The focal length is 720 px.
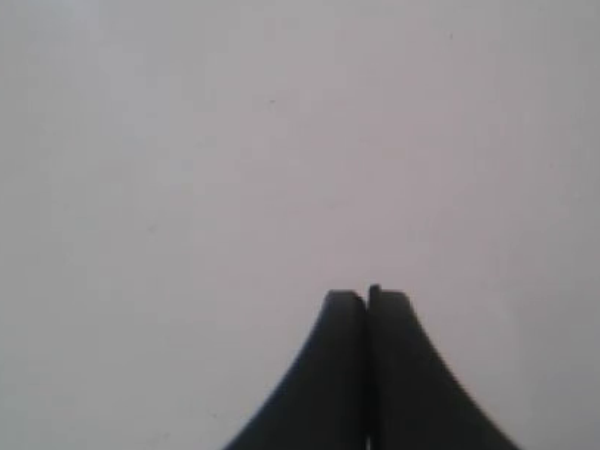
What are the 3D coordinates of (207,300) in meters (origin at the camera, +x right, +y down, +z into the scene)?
(-0.032, 0.026, 0.264)

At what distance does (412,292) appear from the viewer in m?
0.247

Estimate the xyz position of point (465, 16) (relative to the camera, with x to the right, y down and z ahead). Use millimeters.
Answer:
(77, -96, 326)

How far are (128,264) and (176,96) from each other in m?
0.092

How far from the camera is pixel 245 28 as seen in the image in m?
0.356

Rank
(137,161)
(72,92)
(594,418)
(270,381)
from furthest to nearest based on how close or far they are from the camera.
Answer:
(72,92) > (137,161) > (270,381) > (594,418)

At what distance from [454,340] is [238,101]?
0.151m

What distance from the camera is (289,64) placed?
332 mm

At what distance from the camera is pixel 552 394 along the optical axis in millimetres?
218

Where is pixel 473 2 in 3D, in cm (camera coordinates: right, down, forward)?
(8.2, -10.5, 33.1)

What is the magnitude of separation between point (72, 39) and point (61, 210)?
0.119 m

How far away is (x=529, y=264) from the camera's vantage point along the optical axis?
0.244m

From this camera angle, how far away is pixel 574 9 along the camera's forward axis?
31.4 centimetres

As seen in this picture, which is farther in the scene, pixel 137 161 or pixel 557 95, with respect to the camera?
pixel 137 161

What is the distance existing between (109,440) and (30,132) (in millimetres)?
161

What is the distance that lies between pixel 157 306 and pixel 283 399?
188 millimetres

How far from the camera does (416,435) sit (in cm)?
7.8

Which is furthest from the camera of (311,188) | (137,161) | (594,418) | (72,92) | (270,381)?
(72,92)

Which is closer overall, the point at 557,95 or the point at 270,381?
the point at 270,381

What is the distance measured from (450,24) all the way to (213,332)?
0.177 metres

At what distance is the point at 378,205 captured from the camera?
0.893 ft

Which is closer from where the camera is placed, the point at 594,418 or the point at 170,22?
the point at 594,418

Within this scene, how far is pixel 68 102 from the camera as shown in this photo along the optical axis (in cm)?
34.9
